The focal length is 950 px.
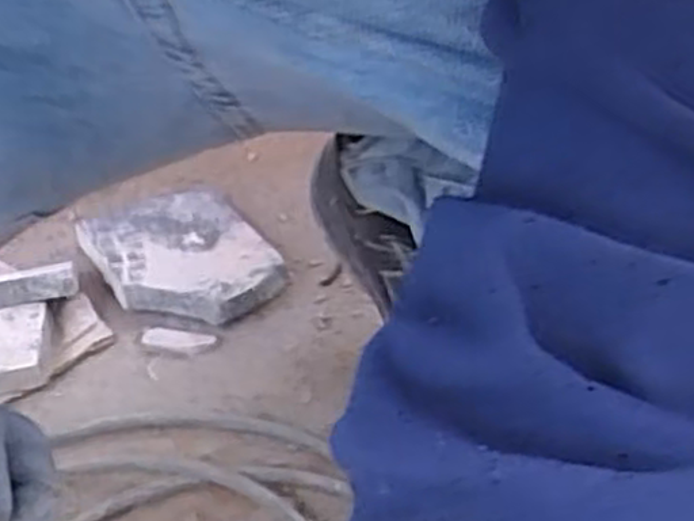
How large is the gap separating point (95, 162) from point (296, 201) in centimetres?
43.2

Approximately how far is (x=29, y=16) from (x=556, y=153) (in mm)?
169

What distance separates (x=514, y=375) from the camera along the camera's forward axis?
13.0 cm

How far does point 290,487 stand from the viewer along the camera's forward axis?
0.550 m

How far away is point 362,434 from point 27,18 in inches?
6.80

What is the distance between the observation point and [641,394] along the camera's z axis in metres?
0.130

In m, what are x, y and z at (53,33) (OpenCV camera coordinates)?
(-0.080, -0.062, 0.277)

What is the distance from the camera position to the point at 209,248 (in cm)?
73.5

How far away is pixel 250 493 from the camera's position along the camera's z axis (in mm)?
536

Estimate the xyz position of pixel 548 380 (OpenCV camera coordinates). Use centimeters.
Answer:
(2.8, 1.7, 12.8)

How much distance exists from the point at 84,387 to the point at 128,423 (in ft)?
0.198

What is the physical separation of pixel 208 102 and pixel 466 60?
156mm

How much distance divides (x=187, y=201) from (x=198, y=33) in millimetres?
552

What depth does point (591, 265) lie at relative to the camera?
0.437 feet

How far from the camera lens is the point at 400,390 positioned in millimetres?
141

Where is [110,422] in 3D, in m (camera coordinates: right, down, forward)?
(-0.152, 0.106, 0.625)

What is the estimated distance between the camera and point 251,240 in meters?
0.739

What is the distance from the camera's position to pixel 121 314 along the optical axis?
2.350 ft
